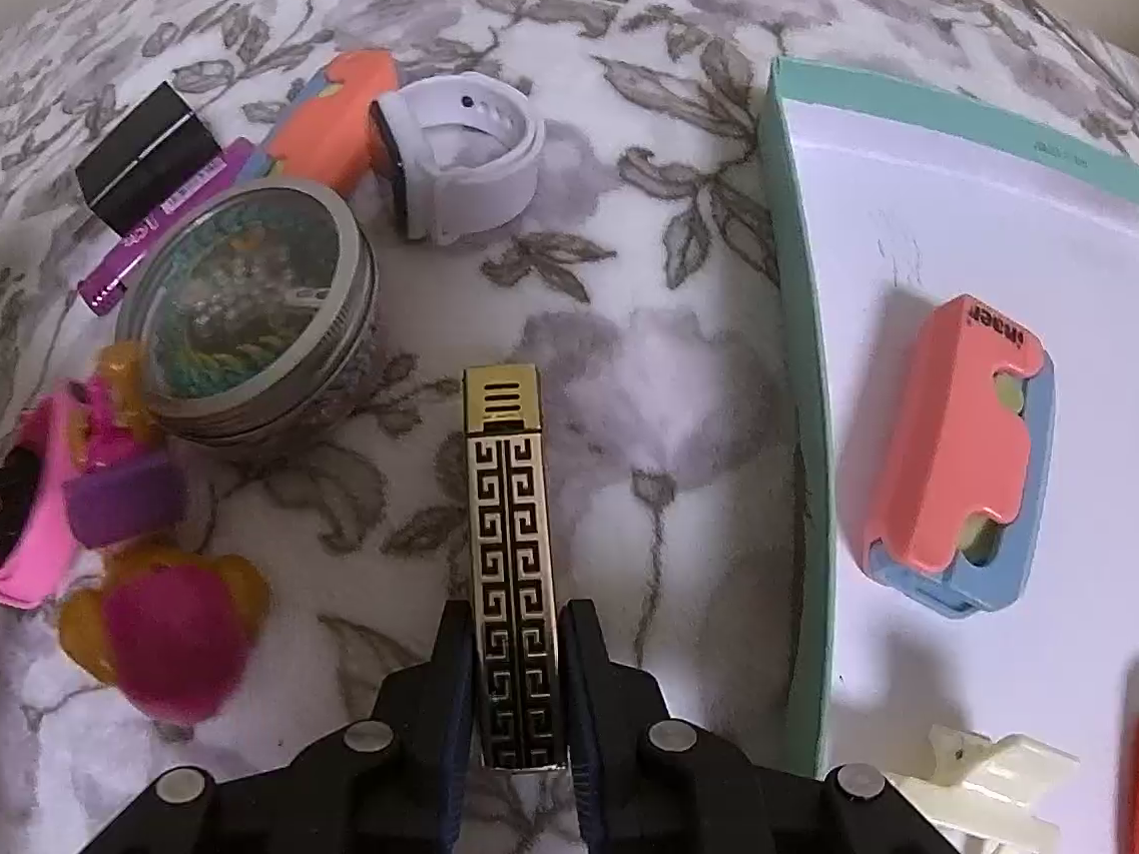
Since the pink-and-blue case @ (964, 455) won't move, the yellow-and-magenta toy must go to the right in the image to meet it.
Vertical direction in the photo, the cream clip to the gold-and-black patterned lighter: up.
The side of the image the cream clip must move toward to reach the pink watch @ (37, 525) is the left.
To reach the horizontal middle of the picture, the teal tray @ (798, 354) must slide left.
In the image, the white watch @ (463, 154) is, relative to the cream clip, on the left.
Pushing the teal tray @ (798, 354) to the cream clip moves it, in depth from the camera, closer
